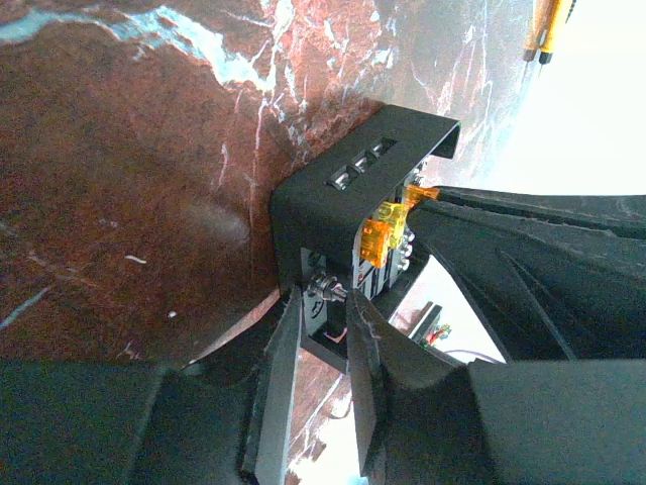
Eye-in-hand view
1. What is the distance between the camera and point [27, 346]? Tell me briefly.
About 3.0 in from the camera.
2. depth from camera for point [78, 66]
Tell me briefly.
The camera is 2.6 in from point [78, 66].
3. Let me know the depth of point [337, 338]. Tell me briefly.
I'd say 6.8 in.
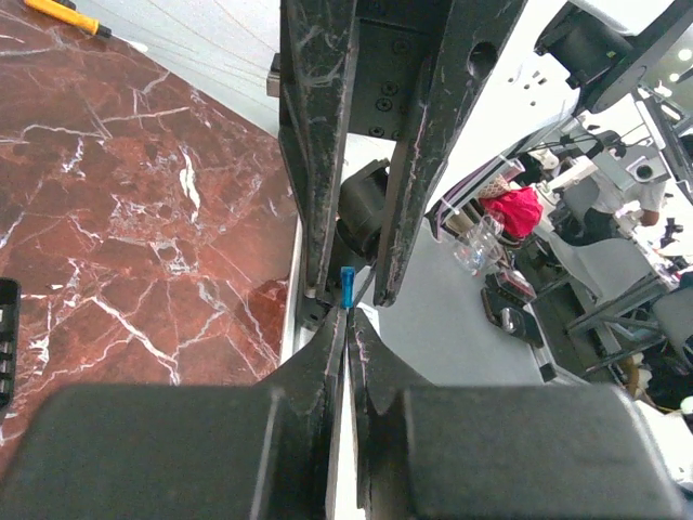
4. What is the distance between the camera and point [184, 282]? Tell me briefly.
About 15.1 in from the camera.
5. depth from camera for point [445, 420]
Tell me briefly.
The camera is 1.3 in from point [445, 420].
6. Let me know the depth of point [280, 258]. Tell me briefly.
I'd say 19.2 in.
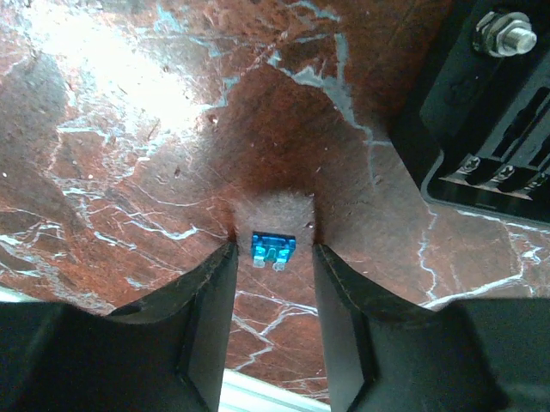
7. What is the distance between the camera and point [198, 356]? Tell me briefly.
About 2.8 in from the camera.
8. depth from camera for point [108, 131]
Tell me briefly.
The camera is 4.6 in from point [108, 131].
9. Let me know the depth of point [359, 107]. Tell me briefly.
I'd say 4.4 in.
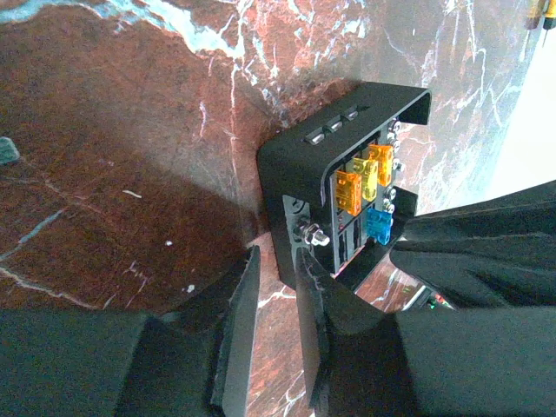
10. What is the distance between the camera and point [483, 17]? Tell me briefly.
About 10.5 in from the camera.
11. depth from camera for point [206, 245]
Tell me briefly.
The camera is 5.1 in from point [206, 245].
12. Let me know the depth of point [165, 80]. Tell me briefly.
I'd say 3.8 in.
